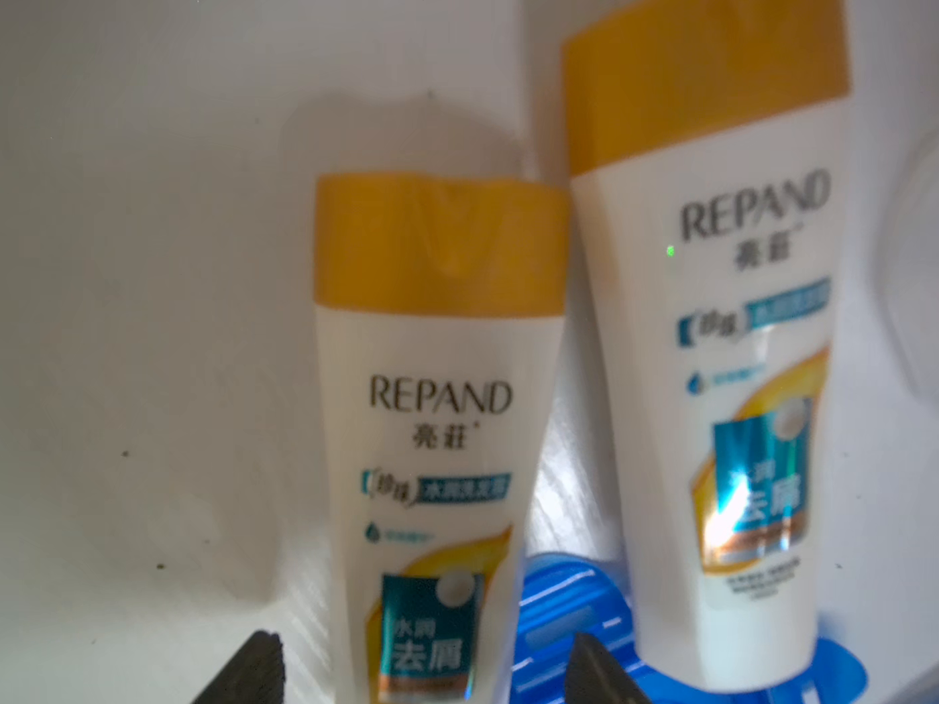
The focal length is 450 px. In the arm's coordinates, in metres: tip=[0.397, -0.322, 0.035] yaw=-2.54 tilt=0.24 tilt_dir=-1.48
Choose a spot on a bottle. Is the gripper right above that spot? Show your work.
Bottle: at (705, 90)
Where the gripper would land: (424, 655)
Gap right in the image ≈ 0.040 m
Gap up in the image ≈ 0.097 m
Image right, in the arm's axes = (cos(yaw), sin(yaw)) = (cos(-2.54), sin(-2.54)) = (-0.824, -0.566)
Image up, in the arm's axes = (-sin(yaw), cos(yaw)) = (0.566, -0.824)
Move = gap right * image right + gap up * image up = 0.040 * (-0.824, -0.566) + 0.097 * (0.566, -0.824) = (0.022, -0.103) m
New position = tip + move = (0.397, -0.322) + (0.022, -0.103) = (0.419, -0.425) m
Length of the move = sqrt(0.022^2 + (-0.103)^2) = 0.105 m
Lined up (within 0.02 m)? 0.105 >= 0.02, so no
